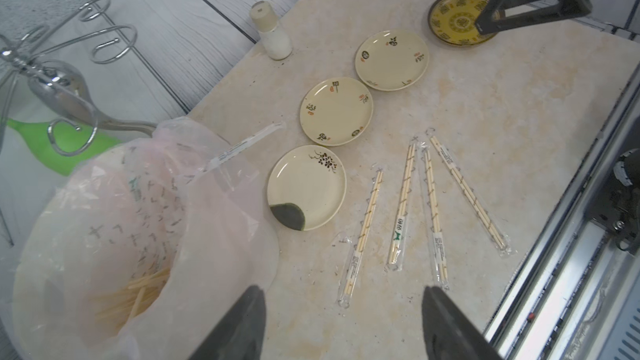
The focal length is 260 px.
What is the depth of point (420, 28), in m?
0.582
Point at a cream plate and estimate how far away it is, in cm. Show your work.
Position in the image: (307, 185)
Edge pixels: (272, 170), (340, 204)
Apparent span = √((340 - 272)² + (204 - 170)²) = 76 px
Physical span ≈ 14.5 cm
Distance from the camera = focal length · physical span / apparent span = 260 · 14.5 / 76 = 49.6 cm
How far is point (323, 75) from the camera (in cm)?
58.5
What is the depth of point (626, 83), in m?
0.449
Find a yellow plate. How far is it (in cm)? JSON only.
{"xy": [456, 9], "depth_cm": 57.2}
